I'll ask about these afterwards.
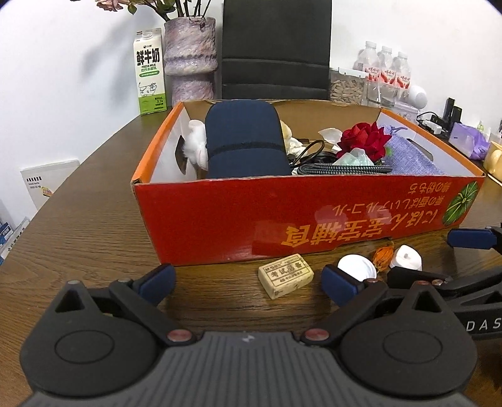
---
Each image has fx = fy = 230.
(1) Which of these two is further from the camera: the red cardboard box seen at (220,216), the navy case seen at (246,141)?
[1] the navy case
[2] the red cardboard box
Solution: [1] the navy case
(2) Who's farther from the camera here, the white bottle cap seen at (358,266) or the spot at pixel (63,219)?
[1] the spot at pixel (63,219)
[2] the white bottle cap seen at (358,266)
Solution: [1] the spot at pixel (63,219)
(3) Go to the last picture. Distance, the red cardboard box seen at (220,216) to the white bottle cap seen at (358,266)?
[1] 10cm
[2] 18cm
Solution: [1] 10cm
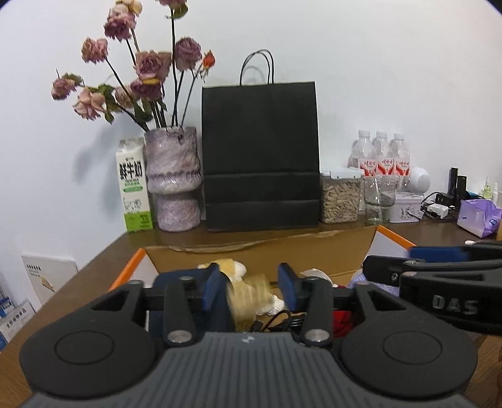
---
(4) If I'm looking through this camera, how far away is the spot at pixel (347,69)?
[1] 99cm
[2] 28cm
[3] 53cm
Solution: [3] 53cm
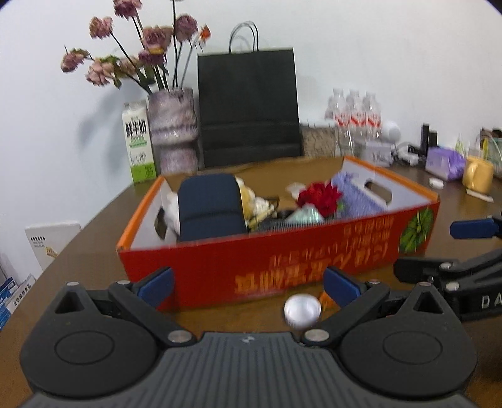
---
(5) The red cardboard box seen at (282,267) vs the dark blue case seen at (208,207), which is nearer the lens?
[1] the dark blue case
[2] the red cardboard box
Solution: [2] the red cardboard box
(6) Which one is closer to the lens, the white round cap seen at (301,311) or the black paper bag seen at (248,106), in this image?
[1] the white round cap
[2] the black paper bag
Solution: [1] the white round cap
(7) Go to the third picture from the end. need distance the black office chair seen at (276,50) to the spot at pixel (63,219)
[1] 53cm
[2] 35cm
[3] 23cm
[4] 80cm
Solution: [1] 53cm
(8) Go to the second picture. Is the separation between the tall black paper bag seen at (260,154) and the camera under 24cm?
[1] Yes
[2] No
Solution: [2] No
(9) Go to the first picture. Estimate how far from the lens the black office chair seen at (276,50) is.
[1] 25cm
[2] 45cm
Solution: [2] 45cm
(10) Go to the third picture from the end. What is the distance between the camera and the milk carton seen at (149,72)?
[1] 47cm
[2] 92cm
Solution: [1] 47cm
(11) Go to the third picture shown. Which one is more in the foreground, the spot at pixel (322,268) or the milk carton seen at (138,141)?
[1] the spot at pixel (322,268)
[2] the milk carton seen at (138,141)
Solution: [1] the spot at pixel (322,268)
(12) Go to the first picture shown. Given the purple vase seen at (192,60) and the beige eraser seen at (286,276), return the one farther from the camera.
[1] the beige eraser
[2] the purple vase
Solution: [2] the purple vase
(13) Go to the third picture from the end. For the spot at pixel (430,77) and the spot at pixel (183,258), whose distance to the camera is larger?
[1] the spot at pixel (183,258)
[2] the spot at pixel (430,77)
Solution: [2] the spot at pixel (430,77)
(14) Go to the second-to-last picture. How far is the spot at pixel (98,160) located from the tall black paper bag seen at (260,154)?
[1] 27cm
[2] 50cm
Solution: [2] 50cm
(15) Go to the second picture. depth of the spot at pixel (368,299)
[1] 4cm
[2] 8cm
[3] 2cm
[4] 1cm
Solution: [2] 8cm
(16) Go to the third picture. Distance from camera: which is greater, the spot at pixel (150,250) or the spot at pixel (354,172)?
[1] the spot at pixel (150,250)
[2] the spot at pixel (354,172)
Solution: [2] the spot at pixel (354,172)
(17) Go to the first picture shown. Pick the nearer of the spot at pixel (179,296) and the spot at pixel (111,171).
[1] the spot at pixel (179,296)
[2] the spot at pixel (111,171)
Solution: [1] the spot at pixel (179,296)
